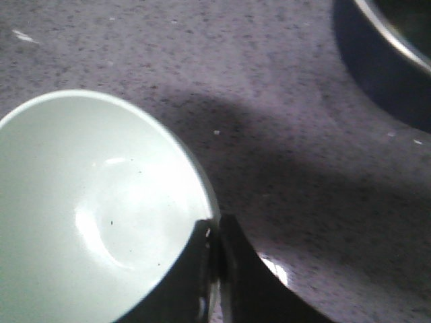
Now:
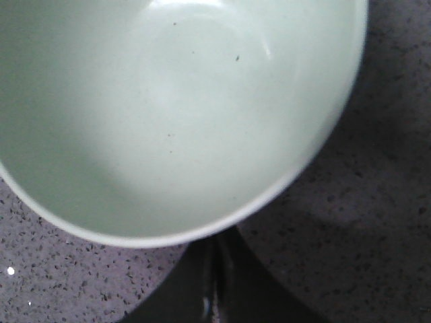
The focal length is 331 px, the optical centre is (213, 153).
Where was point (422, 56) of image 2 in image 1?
[186, 107]
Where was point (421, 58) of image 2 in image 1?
[186, 107]
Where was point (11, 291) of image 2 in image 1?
out of view
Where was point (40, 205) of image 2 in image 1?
out of view
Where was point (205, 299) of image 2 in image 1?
on the gripper
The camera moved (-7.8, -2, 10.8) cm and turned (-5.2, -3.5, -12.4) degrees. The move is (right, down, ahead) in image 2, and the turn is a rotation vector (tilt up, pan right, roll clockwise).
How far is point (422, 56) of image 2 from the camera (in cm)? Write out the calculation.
Same point in image 1: (186, 107)
Lens distortion: small
Without the rotation = (186, 107) rotated by (5.2, 3.5, 12.4) degrees = (220, 74)
Parallax in x = 220 - 422 = -202 px
Pixels from centre = 220 - 213 = 7 px
Depth = (focal length * move right - pixels from centre * move ahead) / parallax = (331 * (-7.8) - 7 * 10.8) / (-202) = (-2581.8 - 75.6) / (-202) = -2657.4 / (-202) = 13.2 cm
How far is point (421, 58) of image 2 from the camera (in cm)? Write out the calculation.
Same point in image 1: (186, 107)
Lens distortion: small
Without the rotation = (186, 107) rotated by (5.2, 3.5, 12.4) degrees = (220, 74)
Parallax in x = 220 - 421 = -201 px
Pixels from centre = 220 - 213 = 7 px
Depth = (focal length * move right - pixels from centre * move ahead) / parallax = (331 * (-7.8) - 7 * 10.8) / (-201) = (-2581.8 - 75.6) / (-201) = -2657.4 / (-201) = 13.2 cm
